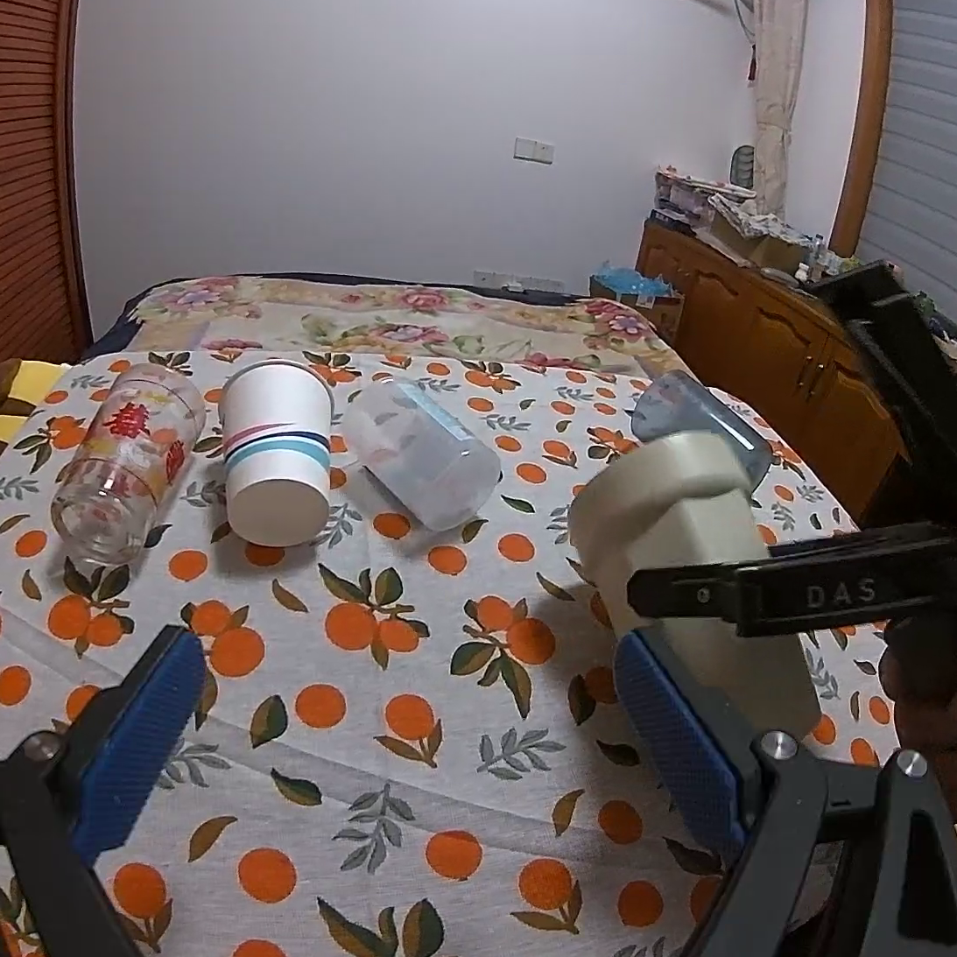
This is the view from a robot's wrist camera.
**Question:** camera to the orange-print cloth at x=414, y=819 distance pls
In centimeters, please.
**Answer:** 17.4 cm

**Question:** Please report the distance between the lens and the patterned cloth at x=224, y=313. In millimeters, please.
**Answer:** 1146 mm

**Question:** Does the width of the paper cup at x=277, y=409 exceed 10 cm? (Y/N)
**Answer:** N

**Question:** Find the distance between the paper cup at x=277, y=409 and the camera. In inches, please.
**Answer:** 10.8 in

